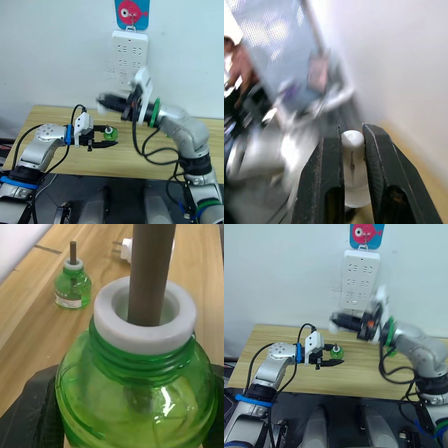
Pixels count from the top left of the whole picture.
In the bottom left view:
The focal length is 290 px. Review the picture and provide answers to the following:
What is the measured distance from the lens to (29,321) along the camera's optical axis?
298mm

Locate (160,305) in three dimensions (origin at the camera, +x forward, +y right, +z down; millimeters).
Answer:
(65, 11, -7)

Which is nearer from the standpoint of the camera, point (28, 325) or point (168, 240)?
point (168, 240)

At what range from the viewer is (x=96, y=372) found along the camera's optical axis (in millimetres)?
68

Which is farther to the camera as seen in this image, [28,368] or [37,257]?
[37,257]

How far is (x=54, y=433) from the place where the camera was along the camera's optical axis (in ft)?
0.23

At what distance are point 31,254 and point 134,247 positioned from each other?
1.246ft

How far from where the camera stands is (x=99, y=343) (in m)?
0.07

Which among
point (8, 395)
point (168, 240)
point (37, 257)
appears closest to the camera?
point (168, 240)

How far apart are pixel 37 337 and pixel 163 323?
228mm

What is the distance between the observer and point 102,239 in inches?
17.89

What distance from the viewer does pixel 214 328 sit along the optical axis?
0.32m

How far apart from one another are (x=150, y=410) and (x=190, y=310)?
0.97 inches

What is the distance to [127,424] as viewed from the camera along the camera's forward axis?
6.6 centimetres

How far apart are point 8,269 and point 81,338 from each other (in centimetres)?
36.6

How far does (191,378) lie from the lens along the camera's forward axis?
0.07 meters

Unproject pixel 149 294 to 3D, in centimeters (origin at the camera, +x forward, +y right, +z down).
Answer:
(6.1, 0.8, -0.9)
